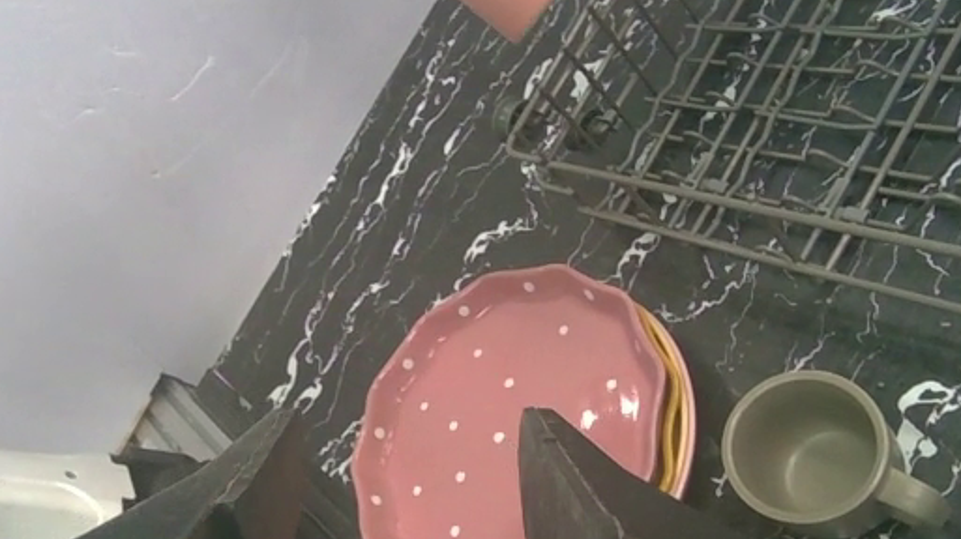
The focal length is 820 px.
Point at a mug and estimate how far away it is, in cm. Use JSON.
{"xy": [813, 461], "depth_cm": 37.5}
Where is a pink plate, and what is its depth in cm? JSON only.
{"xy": [532, 339], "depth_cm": 46.8}
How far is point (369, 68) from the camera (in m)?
0.865
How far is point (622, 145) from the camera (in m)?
0.555
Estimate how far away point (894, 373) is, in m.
0.375
